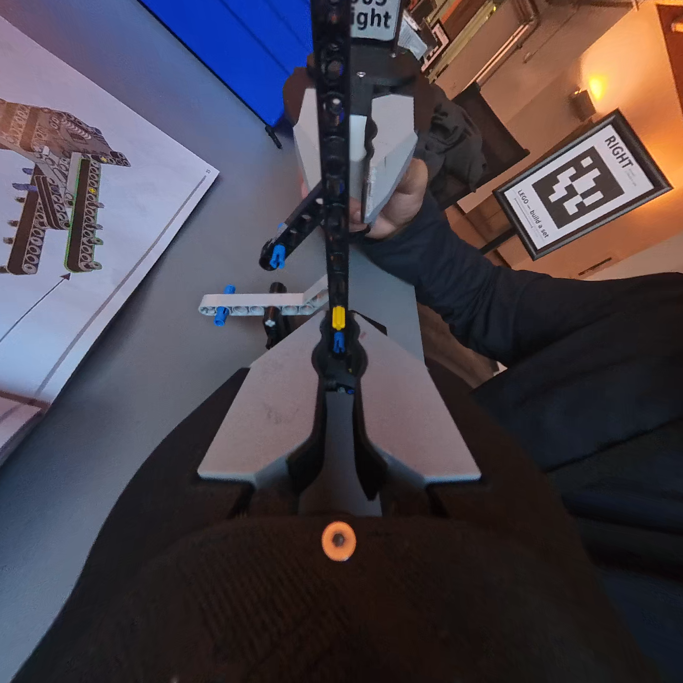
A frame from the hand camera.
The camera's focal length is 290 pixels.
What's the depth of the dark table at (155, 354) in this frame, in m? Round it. 0.13 m.
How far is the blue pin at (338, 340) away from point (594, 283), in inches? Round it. 15 in.
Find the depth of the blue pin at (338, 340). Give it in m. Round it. 0.13 m.
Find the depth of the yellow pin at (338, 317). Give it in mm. 120 mm.
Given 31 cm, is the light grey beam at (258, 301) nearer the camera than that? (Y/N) Y.
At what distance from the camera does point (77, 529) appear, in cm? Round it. 9 cm.
